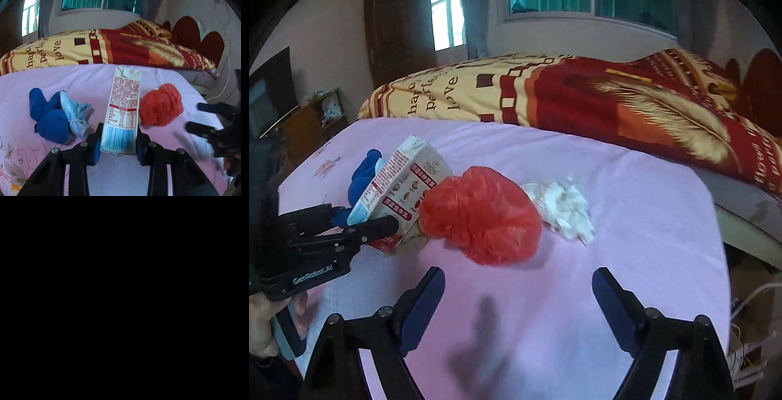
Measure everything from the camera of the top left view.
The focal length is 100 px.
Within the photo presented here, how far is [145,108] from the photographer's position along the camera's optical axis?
0.142 metres

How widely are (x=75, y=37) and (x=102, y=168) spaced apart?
1.549 ft

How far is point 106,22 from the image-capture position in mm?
1337

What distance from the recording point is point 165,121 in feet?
0.530

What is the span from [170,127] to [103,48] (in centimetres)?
35.9

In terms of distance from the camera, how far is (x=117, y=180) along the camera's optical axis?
0.095 meters

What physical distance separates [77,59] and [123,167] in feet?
1.277

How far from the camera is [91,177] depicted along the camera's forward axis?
93mm

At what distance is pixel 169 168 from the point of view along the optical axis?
0.109 metres

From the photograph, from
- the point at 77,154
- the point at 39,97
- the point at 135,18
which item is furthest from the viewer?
the point at 135,18

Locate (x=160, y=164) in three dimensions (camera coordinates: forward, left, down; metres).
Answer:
(0.051, -0.028, 0.046)

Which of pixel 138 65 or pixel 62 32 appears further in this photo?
pixel 62 32

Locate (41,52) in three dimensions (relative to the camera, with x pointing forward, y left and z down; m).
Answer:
(0.293, 0.349, -0.209)

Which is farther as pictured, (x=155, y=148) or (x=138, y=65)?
(x=138, y=65)

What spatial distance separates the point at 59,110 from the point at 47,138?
0.046 m

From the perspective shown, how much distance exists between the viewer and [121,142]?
8.9 centimetres

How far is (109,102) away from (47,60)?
0.406 meters

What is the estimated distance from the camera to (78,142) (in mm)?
129

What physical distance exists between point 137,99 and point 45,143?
15.7 centimetres

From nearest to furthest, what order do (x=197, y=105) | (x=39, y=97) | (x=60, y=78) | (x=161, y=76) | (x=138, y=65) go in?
(x=39, y=97), (x=197, y=105), (x=60, y=78), (x=161, y=76), (x=138, y=65)

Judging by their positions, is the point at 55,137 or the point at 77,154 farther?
the point at 55,137

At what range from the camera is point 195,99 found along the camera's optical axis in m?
0.267

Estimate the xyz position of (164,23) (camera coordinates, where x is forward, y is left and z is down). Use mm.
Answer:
(1323, -840, -1412)
